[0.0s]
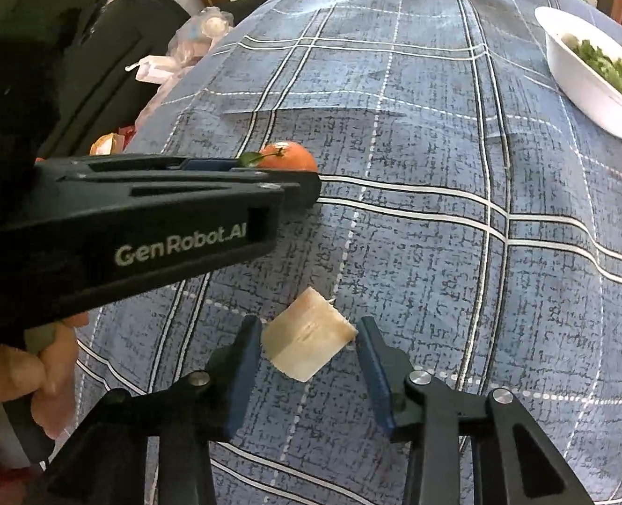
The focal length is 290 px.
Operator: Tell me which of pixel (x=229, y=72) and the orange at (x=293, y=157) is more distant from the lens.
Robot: pixel (x=229, y=72)
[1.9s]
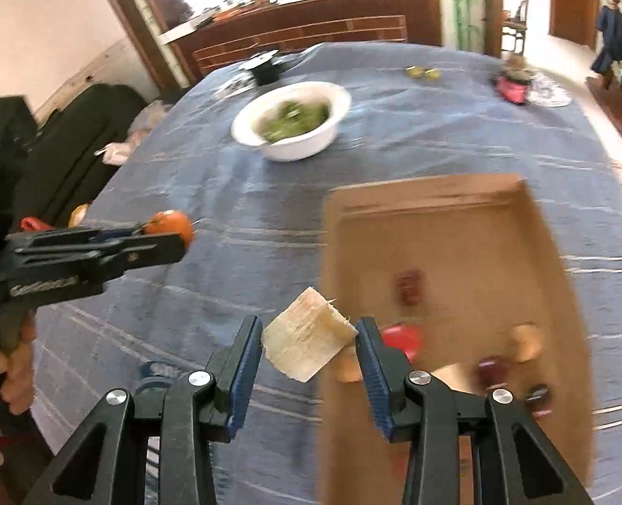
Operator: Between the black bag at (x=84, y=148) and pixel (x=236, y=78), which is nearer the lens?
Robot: pixel (x=236, y=78)
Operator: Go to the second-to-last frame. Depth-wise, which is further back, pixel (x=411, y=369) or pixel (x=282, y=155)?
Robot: pixel (x=282, y=155)
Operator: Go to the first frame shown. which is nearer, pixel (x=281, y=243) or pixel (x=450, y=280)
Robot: pixel (x=450, y=280)
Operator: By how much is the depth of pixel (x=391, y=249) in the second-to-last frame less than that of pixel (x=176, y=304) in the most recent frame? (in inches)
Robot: 5.7in
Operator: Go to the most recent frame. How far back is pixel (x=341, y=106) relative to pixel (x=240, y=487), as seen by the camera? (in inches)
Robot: approximately 5.7in
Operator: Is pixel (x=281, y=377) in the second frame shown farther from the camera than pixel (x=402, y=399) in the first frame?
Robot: yes
